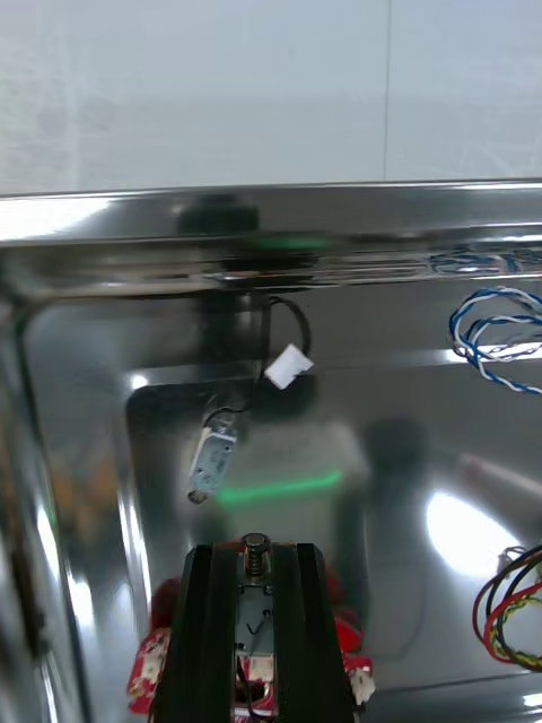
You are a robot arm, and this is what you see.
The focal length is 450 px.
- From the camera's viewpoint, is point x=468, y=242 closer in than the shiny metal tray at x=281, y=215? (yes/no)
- no
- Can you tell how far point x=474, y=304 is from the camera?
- 15.2 cm
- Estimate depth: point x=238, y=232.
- 11.0 cm
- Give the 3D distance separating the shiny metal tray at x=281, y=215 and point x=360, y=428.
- 8.5 cm
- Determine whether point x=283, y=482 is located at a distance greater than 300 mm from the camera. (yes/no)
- no
